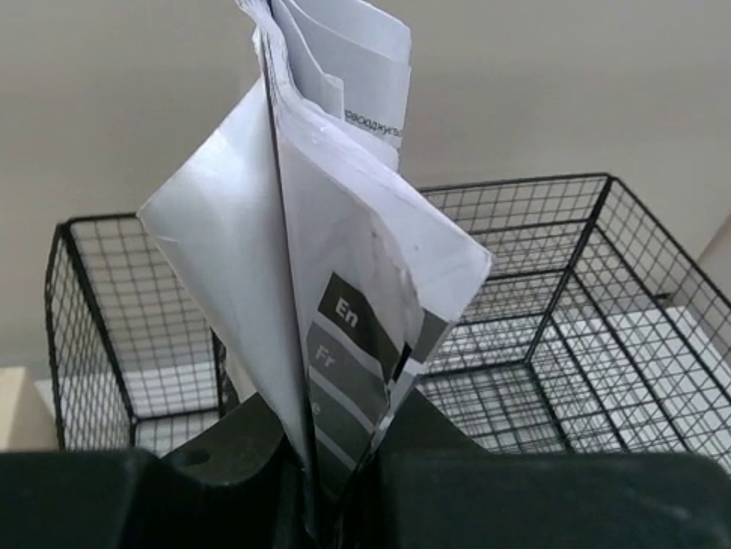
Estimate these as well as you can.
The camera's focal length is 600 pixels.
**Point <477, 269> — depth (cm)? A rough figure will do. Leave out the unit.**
7

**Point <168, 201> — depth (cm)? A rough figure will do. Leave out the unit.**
8

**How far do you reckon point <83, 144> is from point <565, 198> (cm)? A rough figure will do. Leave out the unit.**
41

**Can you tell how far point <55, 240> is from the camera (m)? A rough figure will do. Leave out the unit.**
0.36

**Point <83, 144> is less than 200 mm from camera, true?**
No

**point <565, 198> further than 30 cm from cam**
Yes

